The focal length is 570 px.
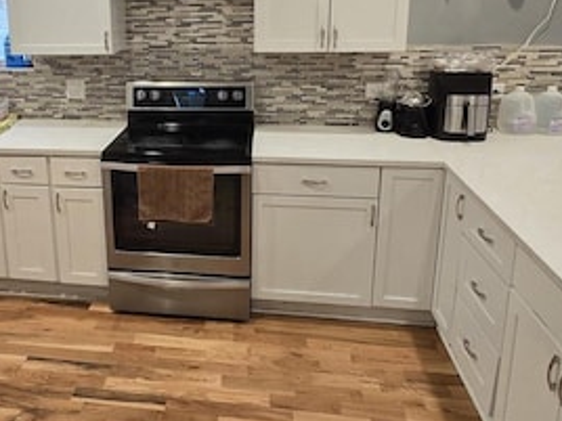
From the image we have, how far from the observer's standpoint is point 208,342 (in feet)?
8.96

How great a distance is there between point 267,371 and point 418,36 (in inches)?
72.1

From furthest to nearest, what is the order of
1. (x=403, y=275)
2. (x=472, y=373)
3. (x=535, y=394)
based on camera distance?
(x=403, y=275), (x=472, y=373), (x=535, y=394)

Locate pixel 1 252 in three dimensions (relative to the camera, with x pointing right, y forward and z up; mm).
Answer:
(-1483, 2815, -224)

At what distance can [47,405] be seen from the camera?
2.26 meters

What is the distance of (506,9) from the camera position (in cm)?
301

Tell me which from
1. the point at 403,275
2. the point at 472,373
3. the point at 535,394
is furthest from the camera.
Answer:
the point at 403,275

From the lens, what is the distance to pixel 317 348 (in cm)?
277

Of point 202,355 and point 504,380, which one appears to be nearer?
point 504,380

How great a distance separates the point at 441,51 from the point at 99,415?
7.75 feet

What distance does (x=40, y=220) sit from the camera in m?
2.75

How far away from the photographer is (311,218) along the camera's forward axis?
2.74 m

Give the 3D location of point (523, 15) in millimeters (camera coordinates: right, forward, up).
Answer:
(1170, 3018, 1000)

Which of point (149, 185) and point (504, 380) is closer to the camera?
point (504, 380)

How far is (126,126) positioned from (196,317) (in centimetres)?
107

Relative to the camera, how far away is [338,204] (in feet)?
8.90

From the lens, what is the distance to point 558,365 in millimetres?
1756

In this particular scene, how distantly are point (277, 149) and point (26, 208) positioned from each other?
1.30m

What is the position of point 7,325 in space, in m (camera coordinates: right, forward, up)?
(-1.37, 2.71, -0.57)

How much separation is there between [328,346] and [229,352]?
452 millimetres

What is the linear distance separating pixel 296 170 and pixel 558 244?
3.64 ft

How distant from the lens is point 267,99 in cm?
311

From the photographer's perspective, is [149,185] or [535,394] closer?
[535,394]
